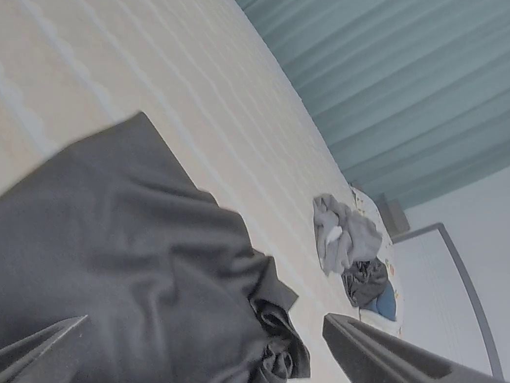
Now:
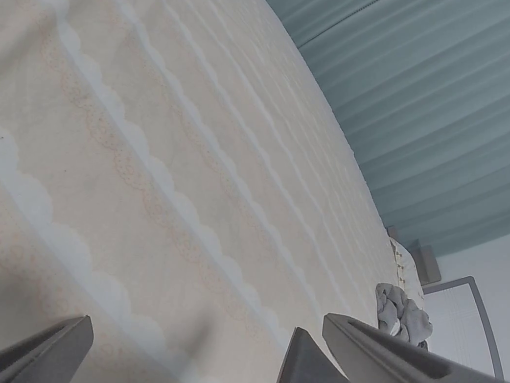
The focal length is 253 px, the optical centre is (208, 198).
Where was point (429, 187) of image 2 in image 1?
[388, 136]
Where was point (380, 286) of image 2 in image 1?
[319, 198]
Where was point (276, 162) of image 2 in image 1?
[150, 28]
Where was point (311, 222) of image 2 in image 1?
[190, 79]
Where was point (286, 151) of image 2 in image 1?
[170, 30]
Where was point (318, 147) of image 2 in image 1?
[230, 56]
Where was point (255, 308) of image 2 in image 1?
[80, 75]
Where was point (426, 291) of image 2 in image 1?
[392, 237]
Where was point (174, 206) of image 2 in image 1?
[23, 4]
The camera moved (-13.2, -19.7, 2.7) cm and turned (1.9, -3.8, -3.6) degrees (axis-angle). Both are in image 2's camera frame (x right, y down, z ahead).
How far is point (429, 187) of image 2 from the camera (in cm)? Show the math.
Same point in image 1: (388, 136)
Lens distortion: too large to triangulate
Estimated depth ≈ 125.2 cm
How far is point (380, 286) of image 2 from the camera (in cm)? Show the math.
Same point in image 1: (319, 198)
Lens distortion: too large to triangulate
Estimated depth ≈ 56.9 cm
